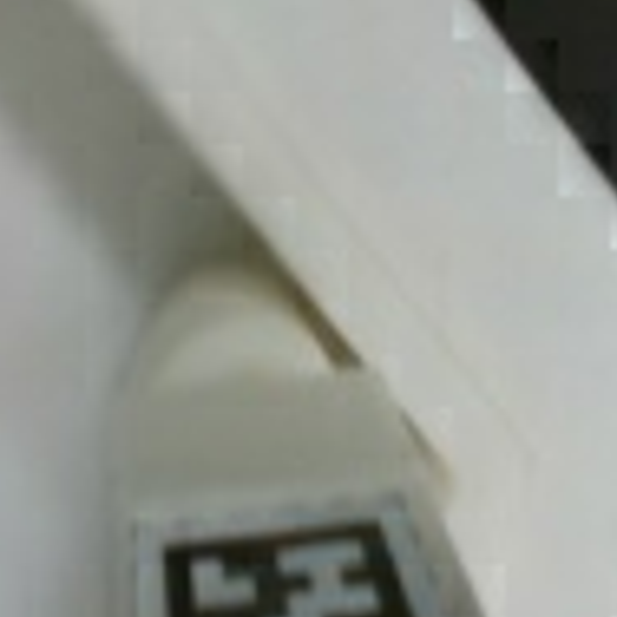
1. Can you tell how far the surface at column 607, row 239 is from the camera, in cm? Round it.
About 13 cm
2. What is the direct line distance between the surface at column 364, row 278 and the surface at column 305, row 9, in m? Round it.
About 0.02 m
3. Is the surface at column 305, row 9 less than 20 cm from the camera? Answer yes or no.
Yes
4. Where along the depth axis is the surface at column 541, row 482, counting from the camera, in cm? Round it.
About 13 cm
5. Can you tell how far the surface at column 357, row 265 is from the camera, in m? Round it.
About 0.12 m
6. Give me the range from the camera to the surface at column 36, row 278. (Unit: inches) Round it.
About 6 in
